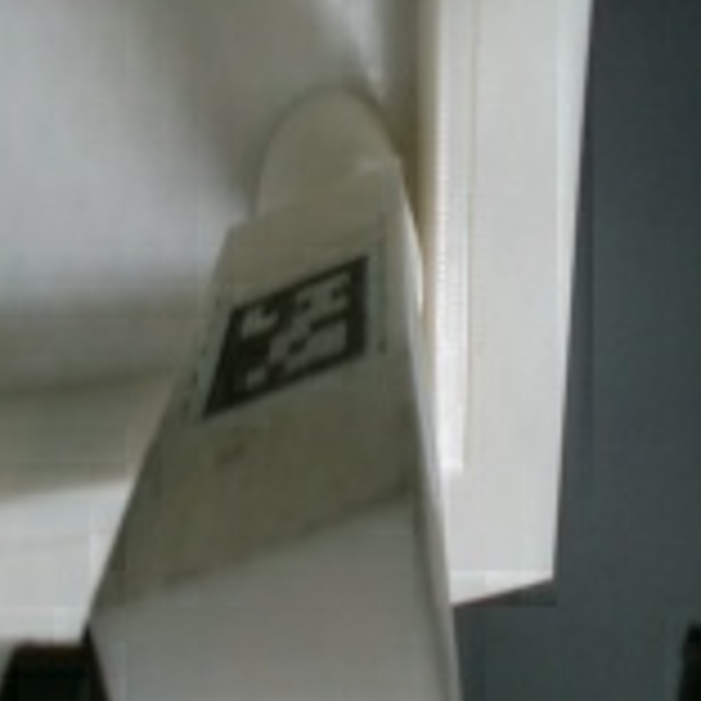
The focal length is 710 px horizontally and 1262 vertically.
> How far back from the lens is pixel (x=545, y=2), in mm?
123
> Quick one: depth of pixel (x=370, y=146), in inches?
5.4
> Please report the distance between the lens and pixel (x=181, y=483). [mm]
73
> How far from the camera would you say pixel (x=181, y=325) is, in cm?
15.9
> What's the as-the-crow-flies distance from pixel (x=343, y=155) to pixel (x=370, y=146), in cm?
0.7
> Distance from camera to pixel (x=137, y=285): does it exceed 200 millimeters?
no
